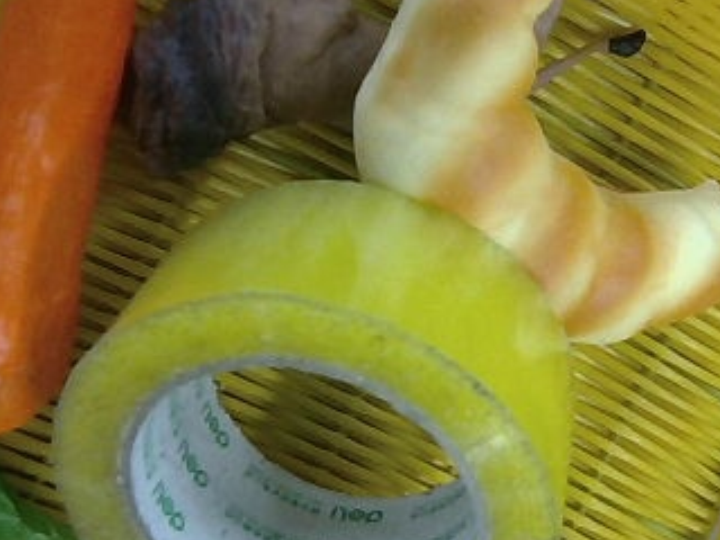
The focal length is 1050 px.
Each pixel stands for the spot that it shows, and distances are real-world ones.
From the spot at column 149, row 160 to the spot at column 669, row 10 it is 13.9 centimetres.
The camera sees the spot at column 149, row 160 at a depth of 25.5 centimetres.
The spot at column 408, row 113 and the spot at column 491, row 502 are 8.5 centimetres apart.
